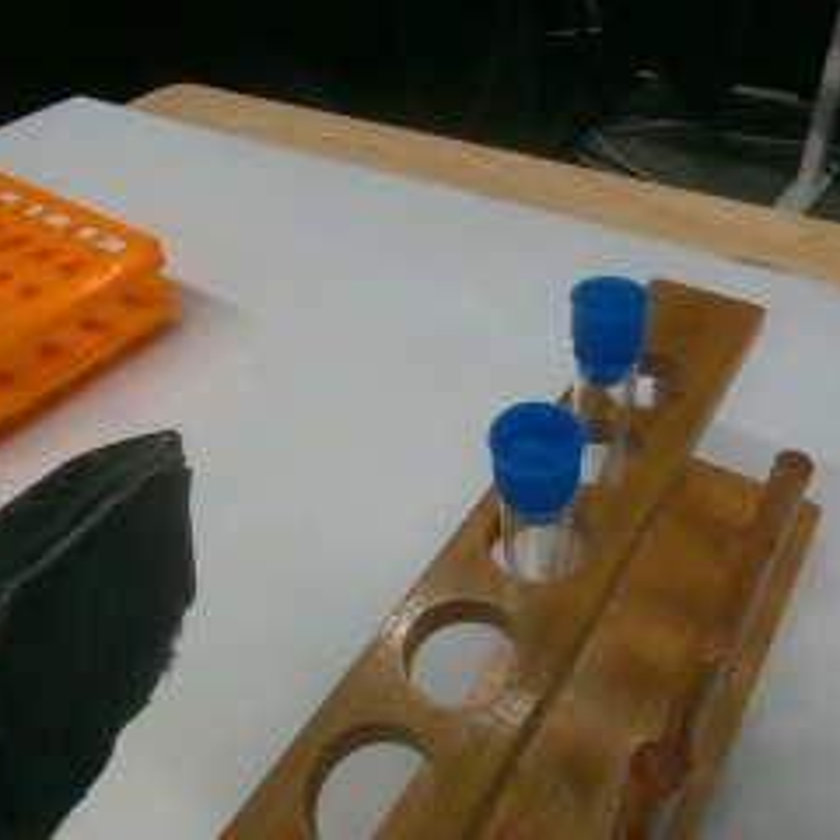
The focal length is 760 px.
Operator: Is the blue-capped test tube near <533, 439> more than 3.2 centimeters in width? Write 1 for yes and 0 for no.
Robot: 0
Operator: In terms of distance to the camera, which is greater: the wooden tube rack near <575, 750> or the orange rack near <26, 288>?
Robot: The orange rack
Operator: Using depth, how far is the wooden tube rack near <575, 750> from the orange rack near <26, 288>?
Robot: 29.0 centimeters
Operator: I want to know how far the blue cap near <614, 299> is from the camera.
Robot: 15.7 centimeters
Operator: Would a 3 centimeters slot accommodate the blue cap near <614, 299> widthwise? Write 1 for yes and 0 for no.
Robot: 1
